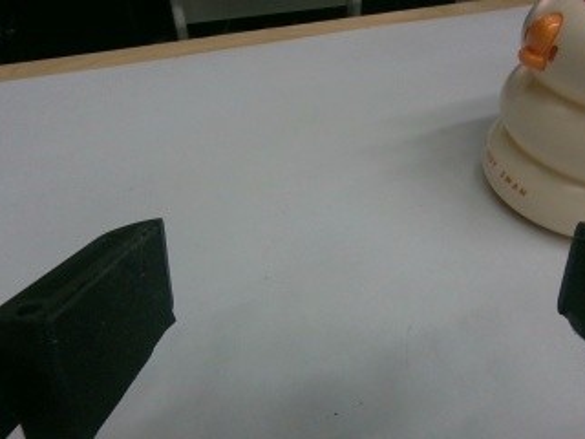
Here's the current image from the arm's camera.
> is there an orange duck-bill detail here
yes
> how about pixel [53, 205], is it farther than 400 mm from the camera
no
